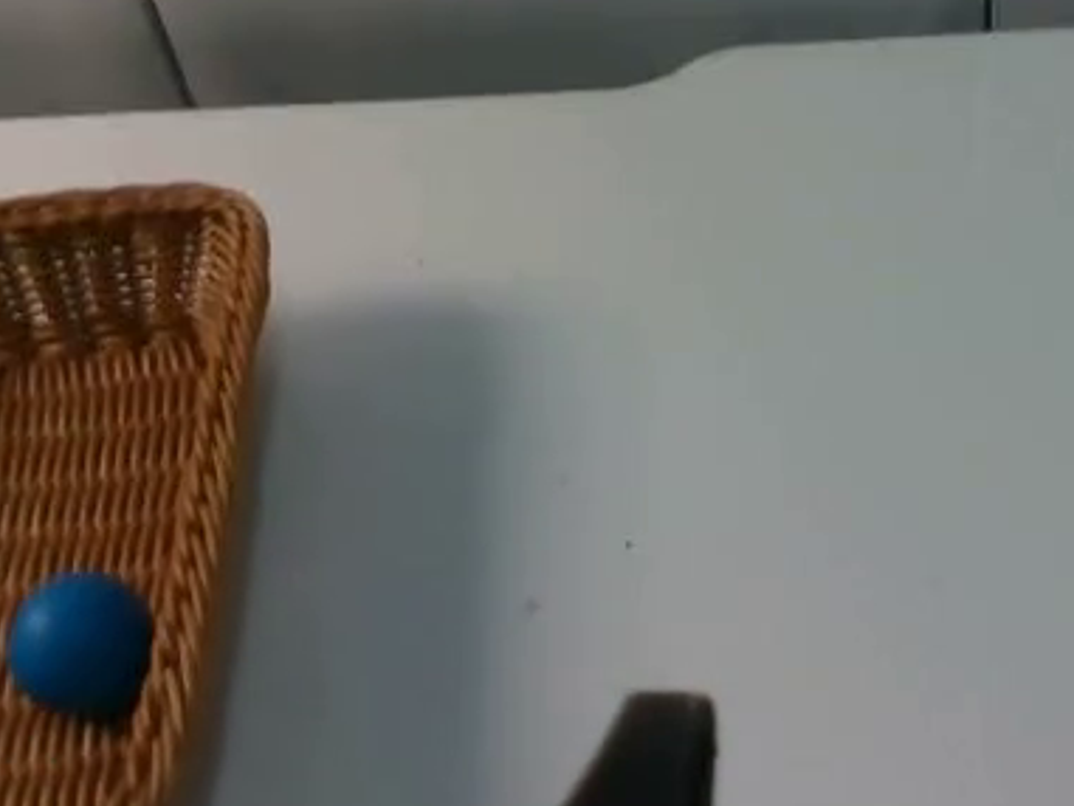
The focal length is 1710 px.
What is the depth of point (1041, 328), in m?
0.675
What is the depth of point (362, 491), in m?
0.636
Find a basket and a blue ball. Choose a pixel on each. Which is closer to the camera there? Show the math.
Basket: at (66, 333), depth ≈ 68.0 cm
Blue ball: at (80, 638), depth ≈ 53.5 cm
Depths: 53.5 < 68.0
Answer: blue ball
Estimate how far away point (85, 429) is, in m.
0.650
